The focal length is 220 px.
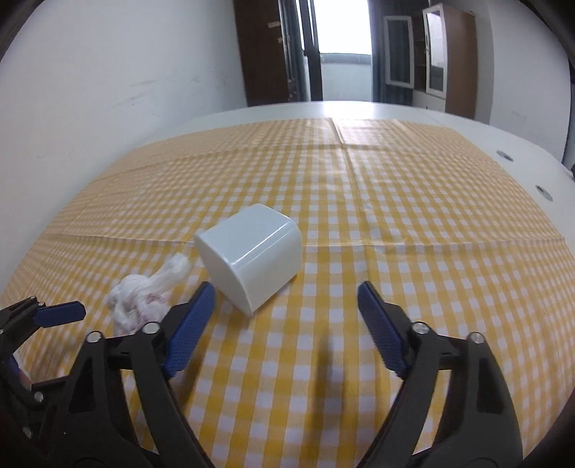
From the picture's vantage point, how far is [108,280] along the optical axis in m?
0.20

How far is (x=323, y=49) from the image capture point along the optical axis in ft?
8.15

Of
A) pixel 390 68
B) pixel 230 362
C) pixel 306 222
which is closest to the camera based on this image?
pixel 230 362

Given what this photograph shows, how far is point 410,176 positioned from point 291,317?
28.7cm

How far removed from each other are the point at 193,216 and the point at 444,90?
8.072 ft

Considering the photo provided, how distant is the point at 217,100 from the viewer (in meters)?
1.46

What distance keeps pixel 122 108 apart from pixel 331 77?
3.12m

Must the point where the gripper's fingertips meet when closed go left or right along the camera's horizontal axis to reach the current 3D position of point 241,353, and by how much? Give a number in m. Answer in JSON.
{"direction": "left", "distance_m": 0.034}

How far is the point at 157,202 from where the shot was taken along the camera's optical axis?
32.8 centimetres

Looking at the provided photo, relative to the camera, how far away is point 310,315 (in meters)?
0.16

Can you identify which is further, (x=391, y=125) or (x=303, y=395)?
(x=391, y=125)

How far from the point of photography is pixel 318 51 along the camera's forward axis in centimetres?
238.7

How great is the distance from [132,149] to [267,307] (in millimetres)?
950

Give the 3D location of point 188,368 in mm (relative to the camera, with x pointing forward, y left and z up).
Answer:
(131, 74, -107)

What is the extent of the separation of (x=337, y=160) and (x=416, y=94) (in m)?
2.81

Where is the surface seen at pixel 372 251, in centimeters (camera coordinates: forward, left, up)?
(20.4, -8.5, -2.3)

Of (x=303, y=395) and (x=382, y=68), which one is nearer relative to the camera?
(x=303, y=395)

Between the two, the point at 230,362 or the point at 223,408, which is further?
the point at 230,362

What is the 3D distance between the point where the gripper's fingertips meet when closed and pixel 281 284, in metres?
0.04

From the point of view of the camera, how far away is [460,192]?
0.27 meters

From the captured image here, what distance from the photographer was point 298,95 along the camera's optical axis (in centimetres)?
259.4

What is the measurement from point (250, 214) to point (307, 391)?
135 mm

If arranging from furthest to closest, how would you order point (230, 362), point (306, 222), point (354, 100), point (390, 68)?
point (354, 100), point (390, 68), point (306, 222), point (230, 362)

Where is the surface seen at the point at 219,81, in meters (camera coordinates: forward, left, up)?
(1.440, 0.538, 1.176)

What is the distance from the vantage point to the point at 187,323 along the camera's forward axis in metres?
0.08

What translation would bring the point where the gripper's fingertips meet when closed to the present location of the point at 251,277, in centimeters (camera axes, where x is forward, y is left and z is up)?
(0.3, 2.3, 0.6)

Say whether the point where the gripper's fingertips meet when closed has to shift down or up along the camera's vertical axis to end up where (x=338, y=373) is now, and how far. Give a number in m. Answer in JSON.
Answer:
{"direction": "down", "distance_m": 0.062}
